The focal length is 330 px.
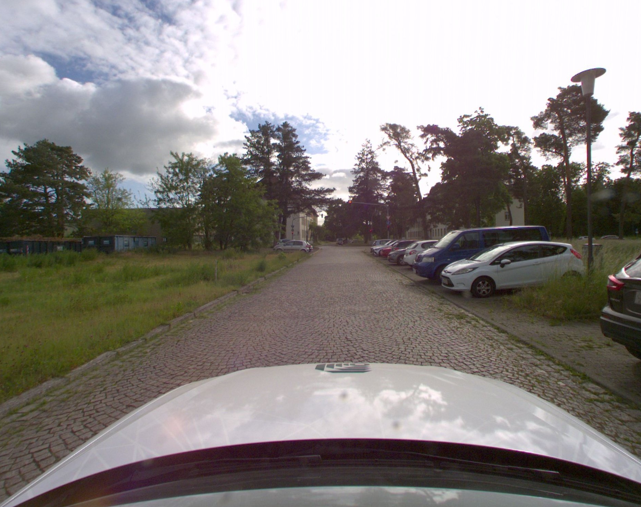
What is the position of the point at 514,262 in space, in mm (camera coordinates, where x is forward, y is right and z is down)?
(8883, 5367, 247)

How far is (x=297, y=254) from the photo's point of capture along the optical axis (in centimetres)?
2905

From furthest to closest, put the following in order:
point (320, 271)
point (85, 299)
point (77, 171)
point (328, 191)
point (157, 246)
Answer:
1. point (77, 171)
2. point (328, 191)
3. point (157, 246)
4. point (320, 271)
5. point (85, 299)

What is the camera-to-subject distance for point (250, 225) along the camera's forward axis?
108ft

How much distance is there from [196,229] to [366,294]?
26161 mm

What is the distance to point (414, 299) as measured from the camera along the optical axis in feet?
28.1

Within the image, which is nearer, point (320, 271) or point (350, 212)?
point (320, 271)

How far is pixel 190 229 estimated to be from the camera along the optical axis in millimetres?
30437

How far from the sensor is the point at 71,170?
201ft

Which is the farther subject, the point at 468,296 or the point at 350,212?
the point at 350,212

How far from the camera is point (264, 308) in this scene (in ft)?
25.8

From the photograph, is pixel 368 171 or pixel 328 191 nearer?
pixel 328 191

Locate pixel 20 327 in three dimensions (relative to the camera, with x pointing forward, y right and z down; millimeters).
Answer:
(6270, -5289, 1277)

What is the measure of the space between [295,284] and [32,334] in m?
7.23

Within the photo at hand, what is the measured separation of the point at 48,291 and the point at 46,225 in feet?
186

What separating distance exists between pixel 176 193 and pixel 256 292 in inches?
1026

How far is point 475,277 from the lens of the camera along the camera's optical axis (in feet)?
29.1

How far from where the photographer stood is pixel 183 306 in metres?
7.20

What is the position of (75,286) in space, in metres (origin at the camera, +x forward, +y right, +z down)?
(11.00, -7.67, 1.01)

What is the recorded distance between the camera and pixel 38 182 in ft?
179

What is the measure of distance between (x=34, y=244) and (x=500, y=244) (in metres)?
34.4

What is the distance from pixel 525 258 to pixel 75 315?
10.8m

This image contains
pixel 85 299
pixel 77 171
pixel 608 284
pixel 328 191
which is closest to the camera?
pixel 608 284
